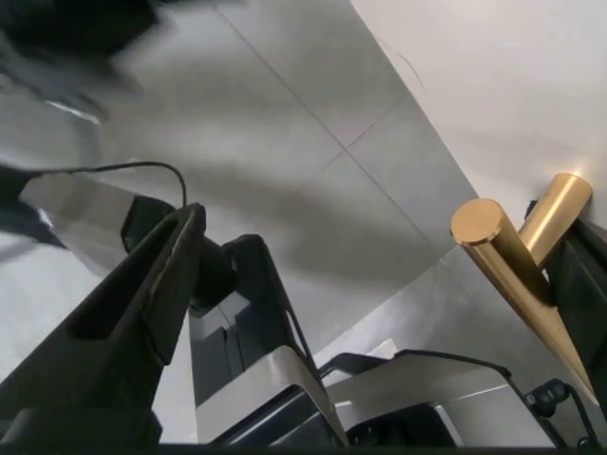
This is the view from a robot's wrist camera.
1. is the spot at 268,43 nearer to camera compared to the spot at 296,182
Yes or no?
yes
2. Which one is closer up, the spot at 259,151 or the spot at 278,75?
the spot at 278,75
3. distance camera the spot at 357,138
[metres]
~0.628 m
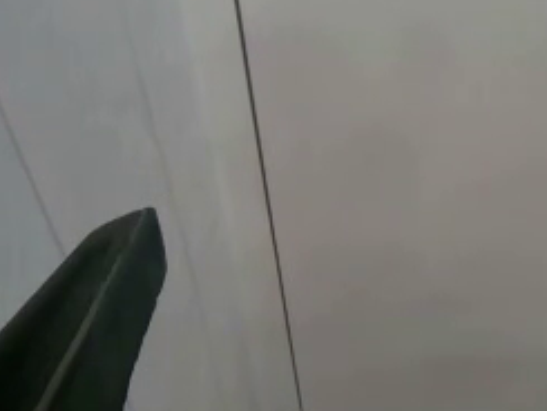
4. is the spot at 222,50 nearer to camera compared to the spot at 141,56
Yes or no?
no
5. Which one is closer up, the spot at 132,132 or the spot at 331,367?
the spot at 132,132
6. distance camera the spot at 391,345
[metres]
~0.635 m
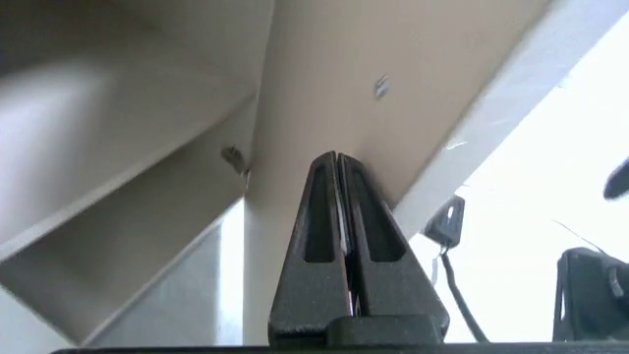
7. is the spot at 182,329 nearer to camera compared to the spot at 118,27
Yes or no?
no
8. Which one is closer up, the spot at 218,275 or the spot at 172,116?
the spot at 172,116
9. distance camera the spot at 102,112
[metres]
~0.408 m
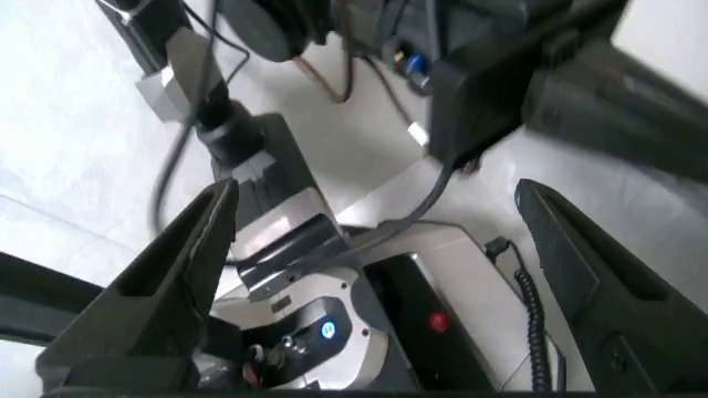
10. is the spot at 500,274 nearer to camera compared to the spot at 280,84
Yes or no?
yes
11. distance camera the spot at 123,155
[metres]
~0.564 m
